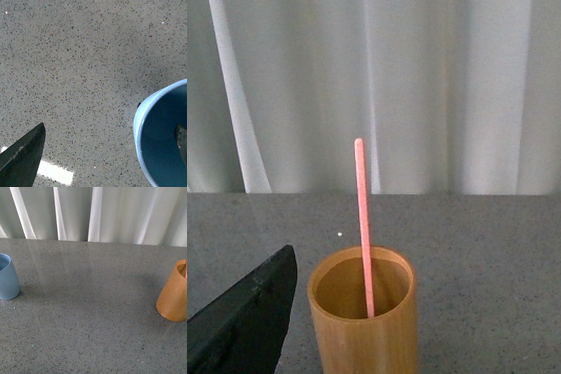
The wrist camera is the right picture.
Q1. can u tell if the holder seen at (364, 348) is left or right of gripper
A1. Left

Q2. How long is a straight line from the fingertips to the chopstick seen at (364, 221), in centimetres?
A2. Roughly 24.9 centimetres

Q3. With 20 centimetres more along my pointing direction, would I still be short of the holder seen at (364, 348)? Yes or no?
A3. No

